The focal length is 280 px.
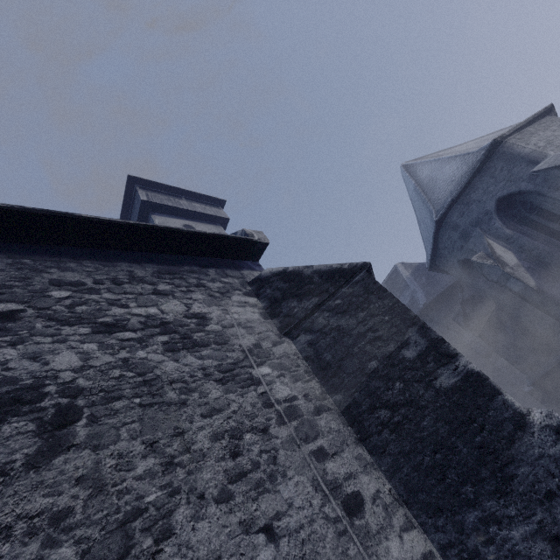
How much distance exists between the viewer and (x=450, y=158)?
1105 centimetres

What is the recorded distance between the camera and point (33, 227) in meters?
3.62

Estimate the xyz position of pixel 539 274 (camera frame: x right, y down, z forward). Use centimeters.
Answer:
(734, -16, 792)

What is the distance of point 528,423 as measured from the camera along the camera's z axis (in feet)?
8.99

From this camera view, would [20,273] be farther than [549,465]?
Yes

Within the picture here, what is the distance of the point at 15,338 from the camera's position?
2629mm

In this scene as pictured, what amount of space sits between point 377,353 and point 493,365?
1150cm

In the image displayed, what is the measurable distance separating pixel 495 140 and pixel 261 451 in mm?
11327

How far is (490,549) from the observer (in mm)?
2473

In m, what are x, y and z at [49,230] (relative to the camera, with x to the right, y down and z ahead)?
(-3.07, -0.66, 3.72)

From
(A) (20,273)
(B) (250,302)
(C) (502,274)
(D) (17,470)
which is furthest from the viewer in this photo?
(C) (502,274)

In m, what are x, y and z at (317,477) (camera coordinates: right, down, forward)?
(0.36, 1.91, 2.71)

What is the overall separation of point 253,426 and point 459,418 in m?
2.19

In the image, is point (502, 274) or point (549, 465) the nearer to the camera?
point (549, 465)

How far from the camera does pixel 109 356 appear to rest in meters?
2.86

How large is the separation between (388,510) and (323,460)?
74 cm

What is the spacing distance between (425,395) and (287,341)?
190 cm

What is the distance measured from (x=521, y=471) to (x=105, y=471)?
3.62 m

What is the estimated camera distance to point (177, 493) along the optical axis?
216cm

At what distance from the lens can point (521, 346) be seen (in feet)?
31.6

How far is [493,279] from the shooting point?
839 cm

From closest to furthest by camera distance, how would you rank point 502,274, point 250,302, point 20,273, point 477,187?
point 20,273, point 250,302, point 502,274, point 477,187
